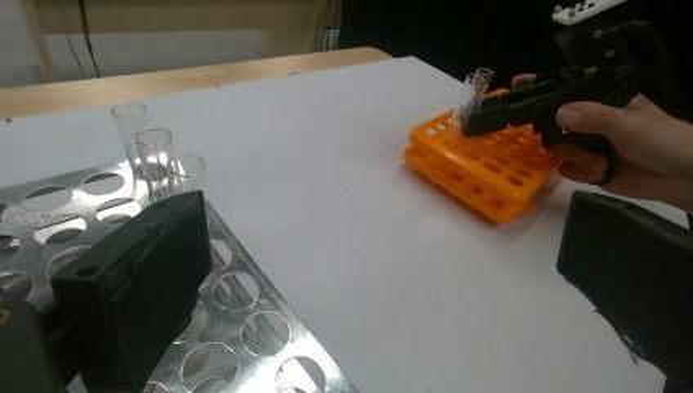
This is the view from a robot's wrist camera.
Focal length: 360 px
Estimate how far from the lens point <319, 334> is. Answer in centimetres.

The z-distance from the camera to point <319, 334> is 22.0 cm.

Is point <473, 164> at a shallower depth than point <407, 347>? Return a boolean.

false

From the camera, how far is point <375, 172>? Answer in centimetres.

The depth of point <375, 172> is 36.5 cm.

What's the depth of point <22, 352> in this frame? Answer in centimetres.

Looking through the camera, point <22, 352> is about 4.5 cm away.

